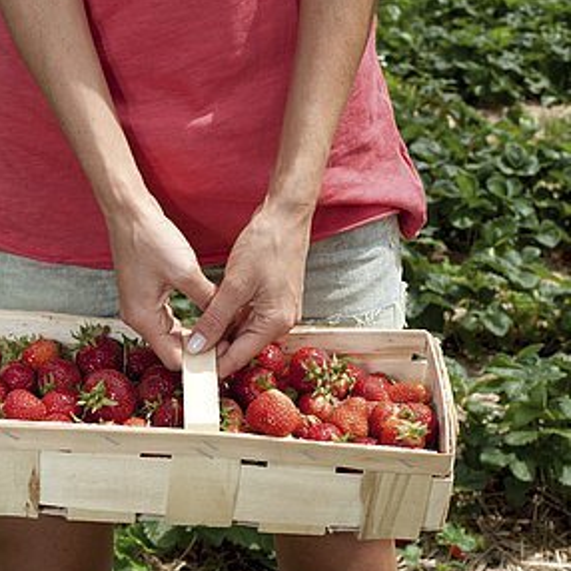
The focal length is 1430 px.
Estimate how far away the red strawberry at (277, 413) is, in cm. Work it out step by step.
Edges: (245, 417), (302, 417)
True size ≈ 6.7 cm
Size in pixels = 302 − 245 = 57 px
Depth = focal length × true size ÷ size in pixels = 1430 × 6.7 ÷ 57 = 168.1 cm
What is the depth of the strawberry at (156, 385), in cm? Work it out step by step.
Edges: (137, 384), (180, 384)
True size ≈ 5.3 cm
Size in pixels = 180 − 137 = 43 px
Depth = focal length × true size ÷ size in pixels = 1430 × 5.3 ÷ 43 = 176.3 cm
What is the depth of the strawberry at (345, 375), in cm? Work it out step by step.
Edges: (341, 356), (341, 400)
True size ≈ 5.5 cm
Size in pixels = 400 − 356 = 44 px
Depth = focal length × true size ÷ size in pixels = 1430 × 5.5 ÷ 44 = 178.8 cm
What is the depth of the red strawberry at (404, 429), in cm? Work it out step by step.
Edges: (374, 427), (427, 427)
True size ≈ 6.4 cm
Size in pixels = 427 − 374 = 53 px
Depth = focal length × true size ÷ size in pixels = 1430 × 6.4 ÷ 53 = 172.7 cm
